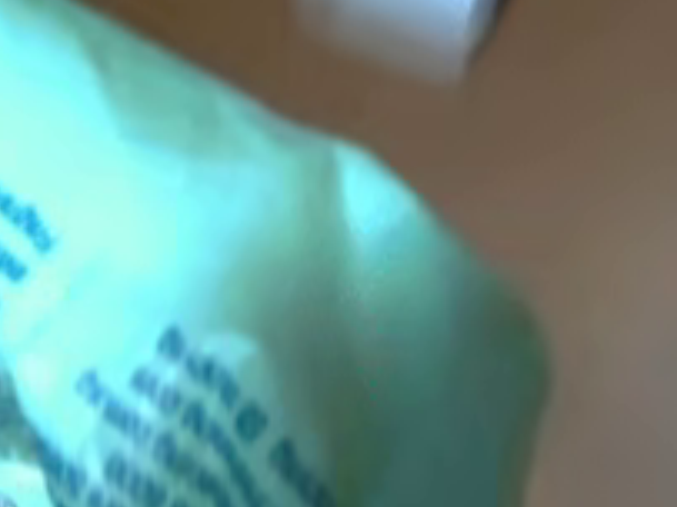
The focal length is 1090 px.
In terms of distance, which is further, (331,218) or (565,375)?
(565,375)

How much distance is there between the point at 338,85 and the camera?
20.14 inches

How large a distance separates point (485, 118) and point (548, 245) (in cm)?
6.5

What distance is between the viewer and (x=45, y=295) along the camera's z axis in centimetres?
7.1

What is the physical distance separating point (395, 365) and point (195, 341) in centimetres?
1.5

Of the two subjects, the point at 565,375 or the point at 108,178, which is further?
the point at 565,375

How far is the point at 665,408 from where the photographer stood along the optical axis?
441 mm

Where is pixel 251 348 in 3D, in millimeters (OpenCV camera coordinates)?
(-6, 6, 70)

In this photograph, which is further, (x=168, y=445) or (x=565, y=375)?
(x=565, y=375)

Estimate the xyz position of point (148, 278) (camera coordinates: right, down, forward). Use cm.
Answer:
(-1.2, 0.2, 7.0)

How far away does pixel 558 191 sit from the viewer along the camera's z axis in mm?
473

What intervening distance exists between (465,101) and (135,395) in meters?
0.437

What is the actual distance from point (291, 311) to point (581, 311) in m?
0.400

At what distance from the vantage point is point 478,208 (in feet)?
1.575

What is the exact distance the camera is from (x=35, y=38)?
0.255 ft

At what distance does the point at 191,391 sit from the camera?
6.9 centimetres

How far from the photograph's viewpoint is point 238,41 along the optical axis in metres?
0.531

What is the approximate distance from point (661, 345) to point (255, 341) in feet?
1.318

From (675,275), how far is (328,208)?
399 mm

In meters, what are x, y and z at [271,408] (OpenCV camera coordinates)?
(-0.004, 0.010, 0.069)

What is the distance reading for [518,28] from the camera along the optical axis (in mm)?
496
